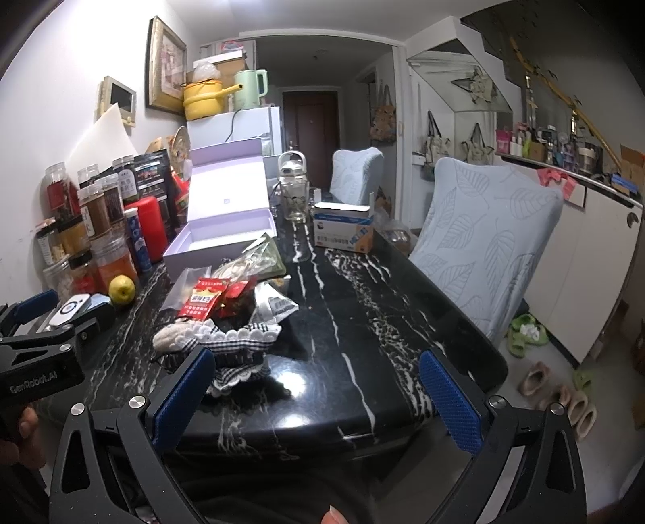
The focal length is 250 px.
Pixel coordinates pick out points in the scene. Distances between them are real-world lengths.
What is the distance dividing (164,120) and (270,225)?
935 mm

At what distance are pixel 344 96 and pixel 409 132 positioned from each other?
2168mm

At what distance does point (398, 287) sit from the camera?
0.377 metres

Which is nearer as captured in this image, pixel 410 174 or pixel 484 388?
pixel 484 388

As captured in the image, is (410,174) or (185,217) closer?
(185,217)

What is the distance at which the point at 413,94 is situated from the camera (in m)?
1.658

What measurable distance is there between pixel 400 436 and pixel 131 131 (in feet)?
3.704

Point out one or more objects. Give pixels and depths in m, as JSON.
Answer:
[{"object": "cloth", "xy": [238, 347], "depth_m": 0.209}]

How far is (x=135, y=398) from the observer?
0.205 ft

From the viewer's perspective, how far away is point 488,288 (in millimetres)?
479

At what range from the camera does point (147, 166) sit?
50.9 centimetres

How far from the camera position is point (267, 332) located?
0.691ft

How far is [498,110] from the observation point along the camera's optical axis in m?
1.652

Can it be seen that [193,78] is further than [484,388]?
Yes

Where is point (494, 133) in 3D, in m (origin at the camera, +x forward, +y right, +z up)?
(1.855, 1.920, 1.530)

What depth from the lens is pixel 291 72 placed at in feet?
8.310

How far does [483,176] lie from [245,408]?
751 millimetres

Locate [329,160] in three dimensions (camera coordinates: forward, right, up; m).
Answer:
(3.894, 0.205, 1.938)
